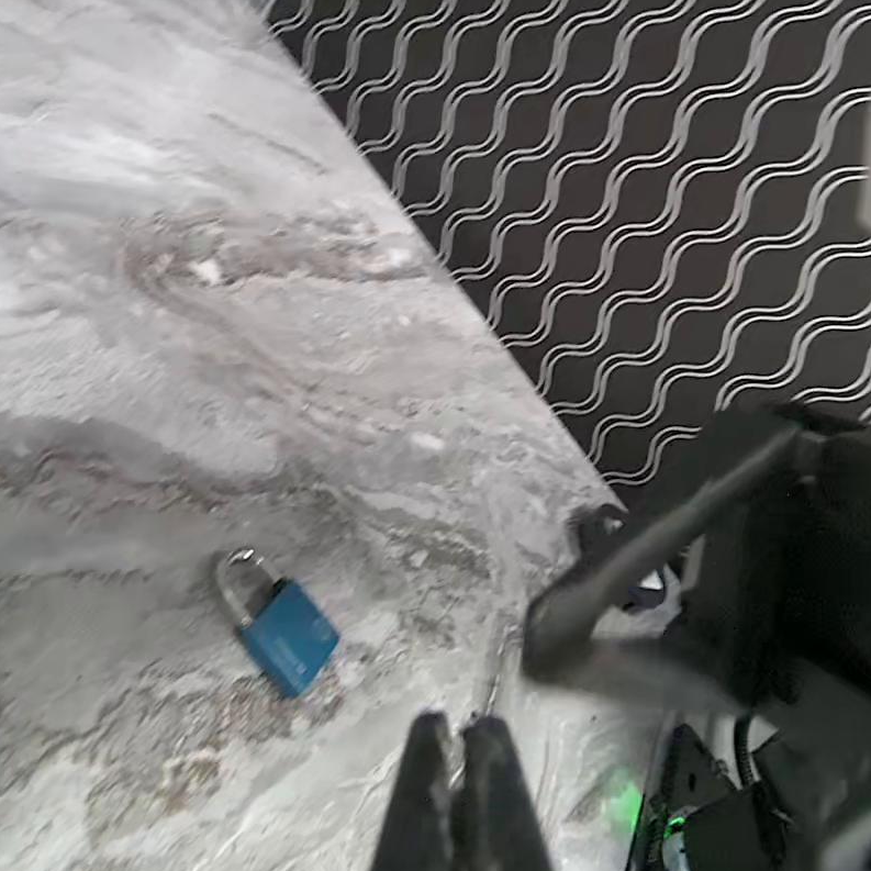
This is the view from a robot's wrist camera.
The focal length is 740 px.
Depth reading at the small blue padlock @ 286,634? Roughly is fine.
Roughly 13 in

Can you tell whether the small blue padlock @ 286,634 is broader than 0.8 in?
Yes

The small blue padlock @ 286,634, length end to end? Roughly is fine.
Roughly 3 in

